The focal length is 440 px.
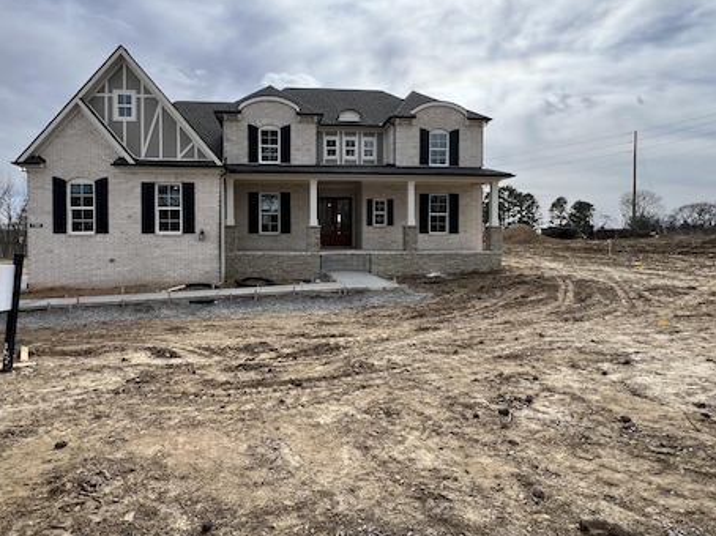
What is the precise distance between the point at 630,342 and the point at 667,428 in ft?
13.2

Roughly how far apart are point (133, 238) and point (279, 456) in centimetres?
1220

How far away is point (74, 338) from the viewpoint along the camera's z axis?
8.41m

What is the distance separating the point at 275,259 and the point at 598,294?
10.5 m

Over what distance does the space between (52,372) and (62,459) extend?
3034mm

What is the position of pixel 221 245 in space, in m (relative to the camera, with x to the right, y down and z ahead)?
(-4.71, -0.80, 14.83)

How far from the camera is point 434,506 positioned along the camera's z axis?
3.40 metres

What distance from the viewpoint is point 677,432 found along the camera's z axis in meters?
4.85

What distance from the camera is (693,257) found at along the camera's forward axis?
2502cm

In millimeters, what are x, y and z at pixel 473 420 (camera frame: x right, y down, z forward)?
(1214, 1615, 5002)

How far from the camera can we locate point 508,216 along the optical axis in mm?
57596

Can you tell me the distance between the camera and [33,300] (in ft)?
38.4

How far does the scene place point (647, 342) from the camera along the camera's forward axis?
28.1ft

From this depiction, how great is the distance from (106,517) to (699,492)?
14.5 feet

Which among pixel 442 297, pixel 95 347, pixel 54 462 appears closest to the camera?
pixel 54 462

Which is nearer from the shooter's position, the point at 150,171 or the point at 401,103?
the point at 150,171

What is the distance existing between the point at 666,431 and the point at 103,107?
52.8 ft

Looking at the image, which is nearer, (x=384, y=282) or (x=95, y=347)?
(x=95, y=347)

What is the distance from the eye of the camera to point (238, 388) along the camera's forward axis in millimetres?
5819

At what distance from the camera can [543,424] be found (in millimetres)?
4941

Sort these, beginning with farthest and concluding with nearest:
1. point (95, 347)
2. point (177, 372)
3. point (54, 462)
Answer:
1. point (95, 347)
2. point (177, 372)
3. point (54, 462)

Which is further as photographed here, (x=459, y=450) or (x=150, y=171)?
(x=150, y=171)

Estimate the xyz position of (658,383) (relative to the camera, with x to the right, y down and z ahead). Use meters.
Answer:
(3.90, 1.50, 6.34)
